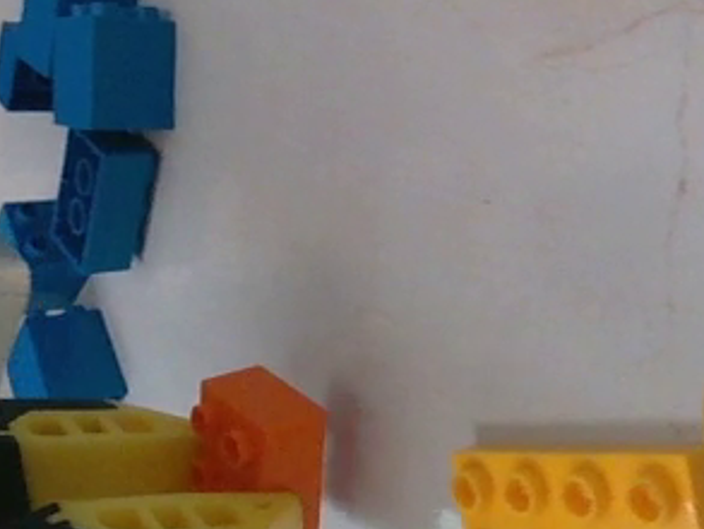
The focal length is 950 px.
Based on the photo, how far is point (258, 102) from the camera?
292mm

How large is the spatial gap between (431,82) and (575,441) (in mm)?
91

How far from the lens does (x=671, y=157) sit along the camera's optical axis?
18.3 centimetres

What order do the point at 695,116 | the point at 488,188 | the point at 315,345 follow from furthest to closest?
the point at 315,345, the point at 488,188, the point at 695,116

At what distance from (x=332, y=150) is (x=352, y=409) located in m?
0.072

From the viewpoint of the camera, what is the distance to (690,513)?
17.9 cm

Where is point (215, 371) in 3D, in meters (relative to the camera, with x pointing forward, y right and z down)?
(0.326, -0.046, 0.035)

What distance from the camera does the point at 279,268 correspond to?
29.1 cm

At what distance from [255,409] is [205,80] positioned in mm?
121

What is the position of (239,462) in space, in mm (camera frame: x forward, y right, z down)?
(245, -28, 49)

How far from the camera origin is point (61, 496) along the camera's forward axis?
0.245 m

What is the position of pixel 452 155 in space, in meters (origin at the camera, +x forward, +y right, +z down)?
(0.229, 0.025, -0.027)

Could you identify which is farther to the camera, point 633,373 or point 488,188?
point 488,188

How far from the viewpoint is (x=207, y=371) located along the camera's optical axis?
1.080 feet

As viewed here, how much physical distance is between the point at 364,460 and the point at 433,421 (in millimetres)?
32

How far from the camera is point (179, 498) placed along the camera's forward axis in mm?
228

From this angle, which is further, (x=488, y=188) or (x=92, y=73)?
(x=92, y=73)

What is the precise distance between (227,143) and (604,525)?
17.1 cm

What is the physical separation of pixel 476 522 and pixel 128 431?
10.0 cm

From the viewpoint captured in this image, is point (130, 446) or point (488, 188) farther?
point (130, 446)

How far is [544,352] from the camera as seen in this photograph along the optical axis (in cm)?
21.4

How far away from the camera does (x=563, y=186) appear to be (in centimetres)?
20.5

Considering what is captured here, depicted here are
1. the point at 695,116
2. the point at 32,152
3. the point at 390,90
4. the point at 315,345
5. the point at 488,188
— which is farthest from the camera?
the point at 32,152
